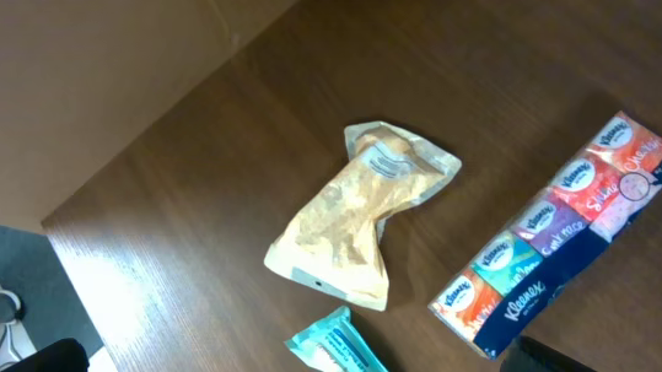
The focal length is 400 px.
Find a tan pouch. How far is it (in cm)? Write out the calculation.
Location: (324, 254)
Edges: (320, 290), (405, 130)
Apparent span = √((405 - 320)² + (290 - 130)²) = 181 px
Actual span ≈ 21.6 cm
Depth = focal length × actual span / apparent span = 400 × 21.6 / 181 = 47.7 cm
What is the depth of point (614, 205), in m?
0.366
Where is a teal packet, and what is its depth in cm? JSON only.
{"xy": [329, 346], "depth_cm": 40.8}
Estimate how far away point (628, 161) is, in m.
0.369
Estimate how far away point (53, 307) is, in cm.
144.6
